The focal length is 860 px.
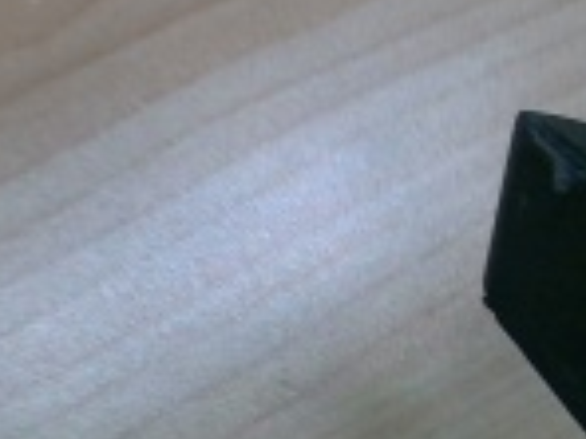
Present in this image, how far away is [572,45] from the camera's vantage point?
0.527 ft

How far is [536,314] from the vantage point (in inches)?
3.90

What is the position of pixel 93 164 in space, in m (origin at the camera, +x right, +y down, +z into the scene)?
(-0.030, -0.008, 0.125)

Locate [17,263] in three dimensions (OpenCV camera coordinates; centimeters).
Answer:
(-3.8, 0.6, 11.5)

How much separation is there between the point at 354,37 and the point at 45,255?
65 millimetres

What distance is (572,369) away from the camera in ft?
0.312

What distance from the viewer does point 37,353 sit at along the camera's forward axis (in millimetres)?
111

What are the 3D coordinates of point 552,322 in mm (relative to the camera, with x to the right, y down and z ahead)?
(26, 10, 97)

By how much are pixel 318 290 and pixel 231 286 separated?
1.3 cm

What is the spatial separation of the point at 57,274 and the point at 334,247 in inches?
1.60

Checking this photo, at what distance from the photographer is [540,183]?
9.5cm

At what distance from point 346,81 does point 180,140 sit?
3.1cm

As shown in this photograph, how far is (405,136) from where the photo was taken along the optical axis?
14.3cm

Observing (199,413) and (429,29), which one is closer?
(199,413)

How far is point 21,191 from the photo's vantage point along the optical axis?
0.120m

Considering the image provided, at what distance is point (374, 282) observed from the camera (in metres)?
0.129

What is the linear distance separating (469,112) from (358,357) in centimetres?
4.8

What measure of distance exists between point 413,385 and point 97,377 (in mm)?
43

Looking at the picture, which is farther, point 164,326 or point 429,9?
point 429,9

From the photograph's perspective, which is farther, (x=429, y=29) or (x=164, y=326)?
(x=429, y=29)

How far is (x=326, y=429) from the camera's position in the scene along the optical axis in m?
0.118
